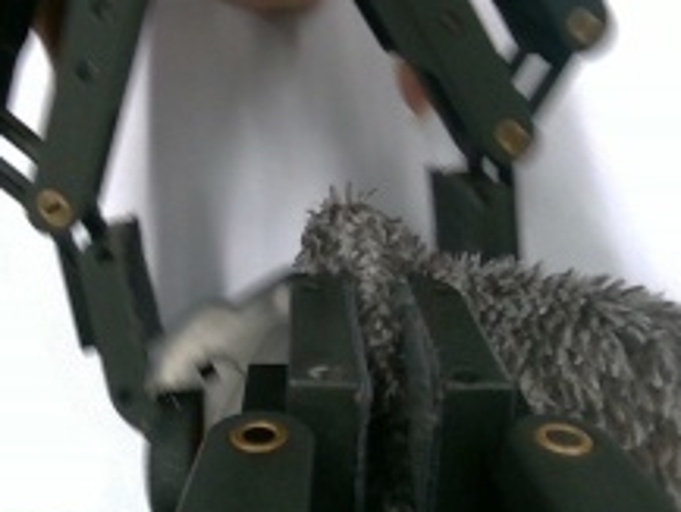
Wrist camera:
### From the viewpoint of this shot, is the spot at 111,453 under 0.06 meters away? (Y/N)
N.

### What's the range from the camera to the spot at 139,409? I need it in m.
0.114 meters.

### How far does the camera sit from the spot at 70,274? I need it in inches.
4.7 inches.

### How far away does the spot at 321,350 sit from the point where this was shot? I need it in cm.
7.9 centimeters.

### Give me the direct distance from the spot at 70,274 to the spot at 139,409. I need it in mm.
27 millimeters.

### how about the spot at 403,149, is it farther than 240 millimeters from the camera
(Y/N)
N.

